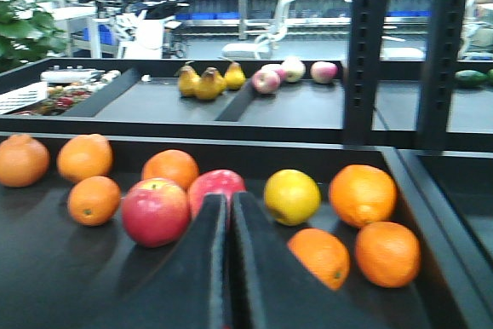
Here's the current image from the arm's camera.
Q1. If this photo were flipped horizontally, which side of the lemon would the orange at (x=386, y=249) appear on, left or right?
A1. Left

Q2. Which side of the orange at (x=386, y=249), left or right in the image, would need padding to protect it from a sideways knock against the lemon?
A2. Left

